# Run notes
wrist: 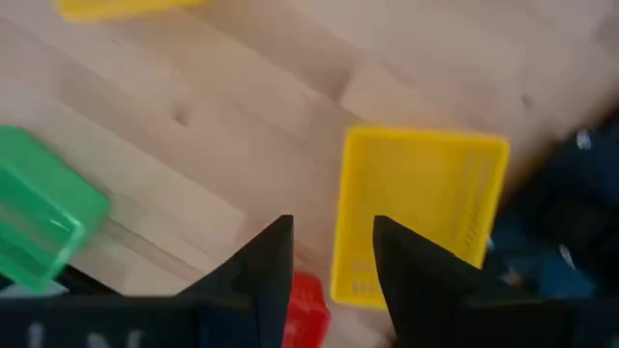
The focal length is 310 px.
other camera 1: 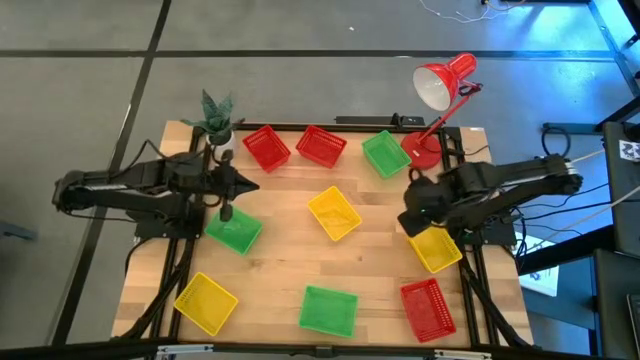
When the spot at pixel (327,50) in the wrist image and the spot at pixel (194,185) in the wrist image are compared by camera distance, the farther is the spot at pixel (194,185) in the wrist image.
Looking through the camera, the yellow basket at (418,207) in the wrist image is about 29.4 centimetres away.
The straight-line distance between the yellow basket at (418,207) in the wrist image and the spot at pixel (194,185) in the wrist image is 22.4 centimetres.
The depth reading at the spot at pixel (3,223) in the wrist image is 33.6 centimetres.
